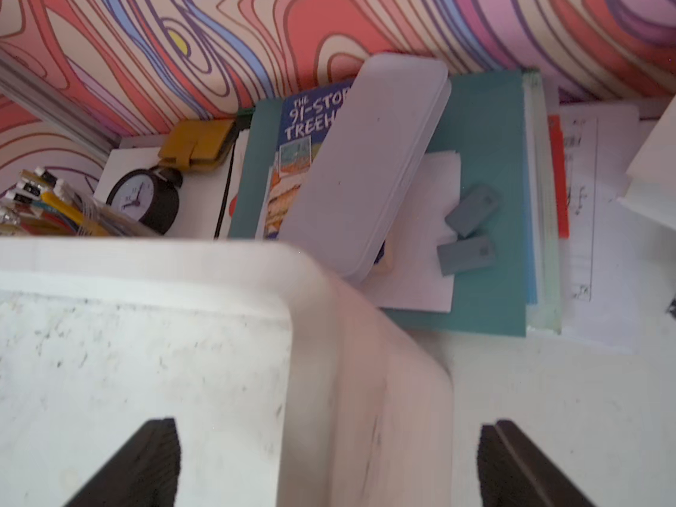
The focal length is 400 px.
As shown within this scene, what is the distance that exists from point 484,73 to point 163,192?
0.410 metres

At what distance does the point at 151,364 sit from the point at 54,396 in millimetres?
52

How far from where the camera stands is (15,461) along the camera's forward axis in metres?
0.185

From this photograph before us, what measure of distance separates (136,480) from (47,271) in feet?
0.377

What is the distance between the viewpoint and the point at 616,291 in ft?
1.065

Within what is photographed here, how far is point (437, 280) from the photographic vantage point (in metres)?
0.348

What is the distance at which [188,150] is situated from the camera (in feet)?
1.777

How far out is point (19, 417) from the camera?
19.1 centimetres

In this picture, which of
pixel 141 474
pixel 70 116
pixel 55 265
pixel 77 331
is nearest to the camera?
pixel 141 474

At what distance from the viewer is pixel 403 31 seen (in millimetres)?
375

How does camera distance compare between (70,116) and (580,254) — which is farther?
(70,116)

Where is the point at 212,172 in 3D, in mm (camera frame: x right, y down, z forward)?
(-170, -103, 536)

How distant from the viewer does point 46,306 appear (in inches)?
7.98

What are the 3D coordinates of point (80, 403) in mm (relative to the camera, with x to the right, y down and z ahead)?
(-113, 61, 182)

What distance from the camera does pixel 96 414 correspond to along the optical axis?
0.584 ft

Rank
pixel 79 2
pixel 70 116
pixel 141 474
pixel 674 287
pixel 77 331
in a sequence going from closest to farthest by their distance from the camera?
pixel 141 474 < pixel 77 331 < pixel 674 287 < pixel 79 2 < pixel 70 116

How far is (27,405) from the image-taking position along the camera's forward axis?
0.627 feet

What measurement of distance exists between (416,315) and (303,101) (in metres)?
0.253

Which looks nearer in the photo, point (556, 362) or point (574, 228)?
point (556, 362)

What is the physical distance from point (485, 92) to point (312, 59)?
0.188 m

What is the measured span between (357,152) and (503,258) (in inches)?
5.94

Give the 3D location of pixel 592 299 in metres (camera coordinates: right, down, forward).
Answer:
(0.206, 0.033, 0.329)
